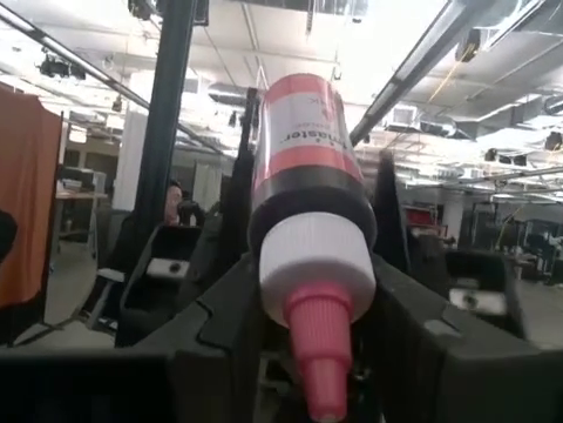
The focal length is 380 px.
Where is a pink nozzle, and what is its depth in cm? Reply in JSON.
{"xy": [319, 303], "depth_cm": 7.6}
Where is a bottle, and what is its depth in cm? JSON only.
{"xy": [311, 227], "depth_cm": 8.4}
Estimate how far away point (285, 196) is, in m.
0.09
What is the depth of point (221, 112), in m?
4.66
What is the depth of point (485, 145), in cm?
489.0
